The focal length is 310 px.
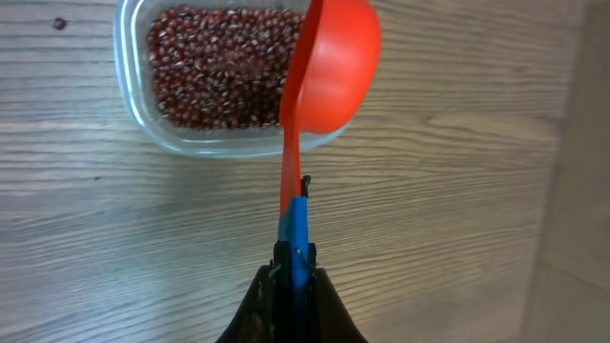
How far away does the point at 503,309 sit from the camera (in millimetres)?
499

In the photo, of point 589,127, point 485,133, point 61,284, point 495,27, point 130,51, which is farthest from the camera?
point 589,127

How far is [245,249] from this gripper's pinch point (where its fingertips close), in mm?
225

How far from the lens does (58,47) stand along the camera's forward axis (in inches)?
8.65

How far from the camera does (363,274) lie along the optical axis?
14.66 inches

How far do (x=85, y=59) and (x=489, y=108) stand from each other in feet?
1.417

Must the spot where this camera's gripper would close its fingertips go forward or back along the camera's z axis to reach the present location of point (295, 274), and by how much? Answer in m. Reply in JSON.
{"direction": "back", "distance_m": 0.019}

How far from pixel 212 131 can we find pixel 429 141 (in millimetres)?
256

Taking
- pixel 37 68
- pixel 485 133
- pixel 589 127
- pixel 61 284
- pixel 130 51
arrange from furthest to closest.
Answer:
1. pixel 589 127
2. pixel 485 133
3. pixel 61 284
4. pixel 37 68
5. pixel 130 51

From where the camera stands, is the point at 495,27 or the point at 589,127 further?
the point at 589,127

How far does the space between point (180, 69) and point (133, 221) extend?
13.6cm

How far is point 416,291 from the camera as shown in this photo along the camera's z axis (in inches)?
16.27

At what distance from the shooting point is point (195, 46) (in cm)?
23.0

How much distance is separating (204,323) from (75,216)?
15.7 cm

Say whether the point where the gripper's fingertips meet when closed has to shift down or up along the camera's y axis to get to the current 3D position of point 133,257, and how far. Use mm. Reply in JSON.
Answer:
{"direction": "down", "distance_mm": 42}

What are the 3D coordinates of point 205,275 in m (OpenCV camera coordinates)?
(-0.094, 0.103, 0.299)

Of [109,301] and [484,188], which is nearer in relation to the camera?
[109,301]

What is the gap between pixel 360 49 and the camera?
13.9 cm

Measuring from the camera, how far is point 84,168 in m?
0.242

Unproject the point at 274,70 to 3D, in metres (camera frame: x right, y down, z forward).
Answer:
(-0.023, -0.082, 0.252)

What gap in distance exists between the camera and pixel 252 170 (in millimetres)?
293

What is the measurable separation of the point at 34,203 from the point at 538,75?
1.886 ft

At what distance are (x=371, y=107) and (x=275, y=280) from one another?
276 mm

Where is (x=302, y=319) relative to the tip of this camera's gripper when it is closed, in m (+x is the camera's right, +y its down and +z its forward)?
(0.000, -0.001, -0.024)

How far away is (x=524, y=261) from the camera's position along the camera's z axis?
493mm

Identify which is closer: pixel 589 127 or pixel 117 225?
pixel 117 225

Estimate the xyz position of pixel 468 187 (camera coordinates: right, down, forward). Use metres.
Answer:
(0.220, 0.023, 0.407)
